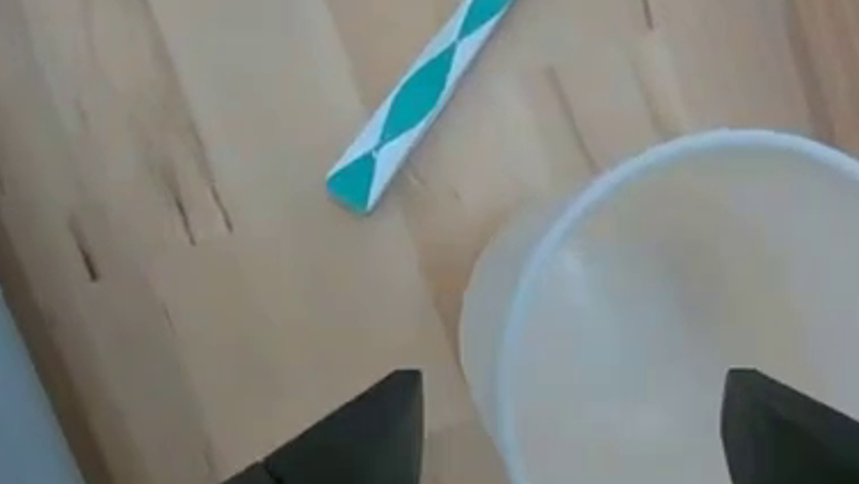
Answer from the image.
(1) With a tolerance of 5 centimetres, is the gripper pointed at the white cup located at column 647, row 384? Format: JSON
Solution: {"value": false}
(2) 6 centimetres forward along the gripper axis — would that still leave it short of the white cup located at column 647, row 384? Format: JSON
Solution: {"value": true}
